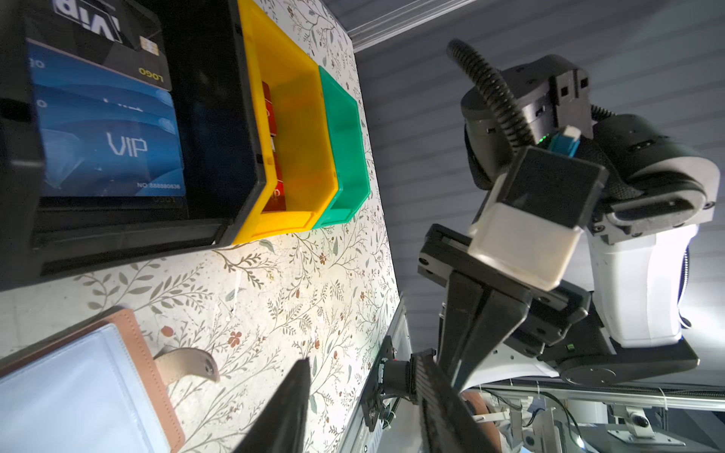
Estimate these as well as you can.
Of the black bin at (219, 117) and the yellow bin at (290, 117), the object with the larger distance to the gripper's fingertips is the yellow bin.
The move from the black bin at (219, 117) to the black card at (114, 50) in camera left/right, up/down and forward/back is 0.049 m to the left, 0.027 m up and 0.031 m back.
